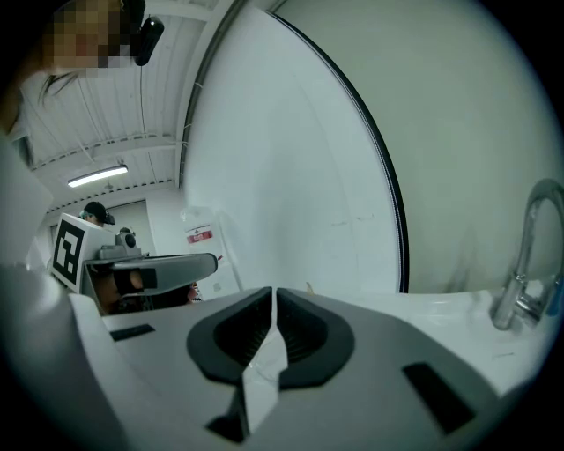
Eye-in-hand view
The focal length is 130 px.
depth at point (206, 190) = 121.7 centimeters.
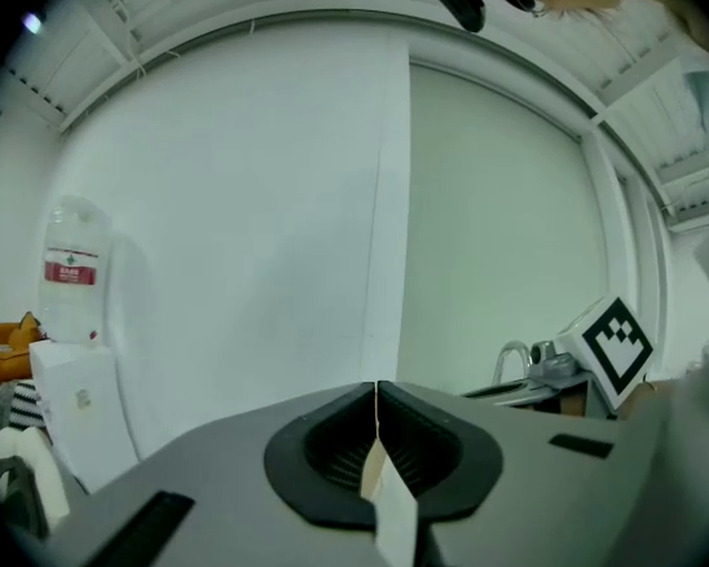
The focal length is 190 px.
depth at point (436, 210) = 66.7 centimeters.
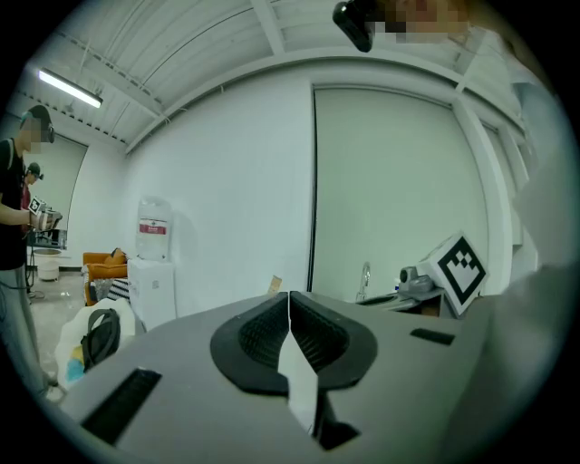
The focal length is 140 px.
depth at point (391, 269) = 66.6 centimeters.
